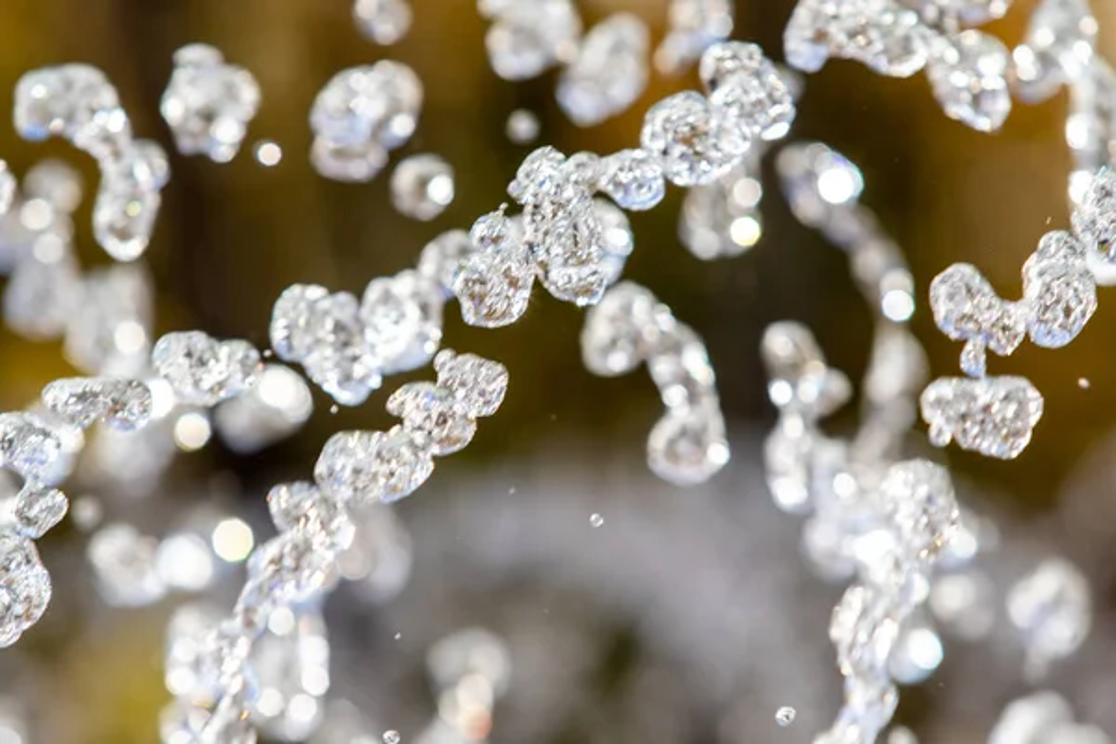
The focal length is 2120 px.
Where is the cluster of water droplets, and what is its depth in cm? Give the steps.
Location: (674, 378)
Opposite edges: (612, 289), (713, 475)
Apparent size = √((713 - 612)² + (475 - 289)²) = 212 px
Physical size ≈ 2.1 cm
Depth = focal length · physical size / apparent size = 2120 · 2.1 / 212 = 21.0 cm
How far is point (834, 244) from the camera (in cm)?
25.1
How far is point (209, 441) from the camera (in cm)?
26.1
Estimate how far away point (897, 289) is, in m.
0.248
